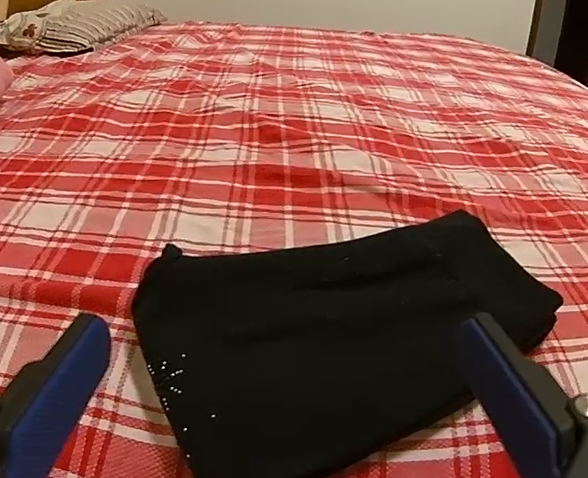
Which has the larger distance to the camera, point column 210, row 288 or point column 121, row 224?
point column 121, row 224
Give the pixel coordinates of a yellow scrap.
I can't see the yellow scrap here.
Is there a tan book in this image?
no
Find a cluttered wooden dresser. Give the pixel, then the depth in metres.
I can't answer that: there isn't a cluttered wooden dresser in the photo.
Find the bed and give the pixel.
column 362, row 113
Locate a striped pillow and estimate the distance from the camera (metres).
column 75, row 24, 0.906 metres
